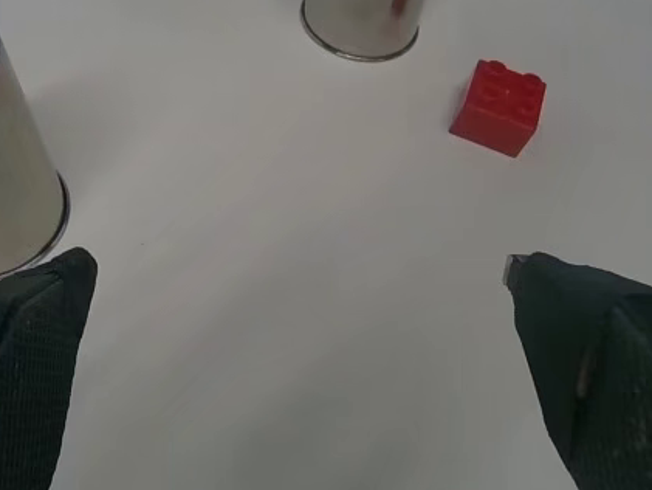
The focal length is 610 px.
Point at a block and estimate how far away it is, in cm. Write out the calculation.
Location: (497, 104)
Opposite edges: (464, 93), (538, 122)
Size in the image = √((538 − 464)² + (122 − 93)²) = 79 px
Physical size ≈ 3.2 cm
Distance from the camera = focal length × physical size / size in the image = 610 × 3.2 / 79 = 24.7 cm
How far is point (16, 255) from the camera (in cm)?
22.7
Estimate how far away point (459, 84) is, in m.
0.290
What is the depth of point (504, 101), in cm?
25.9
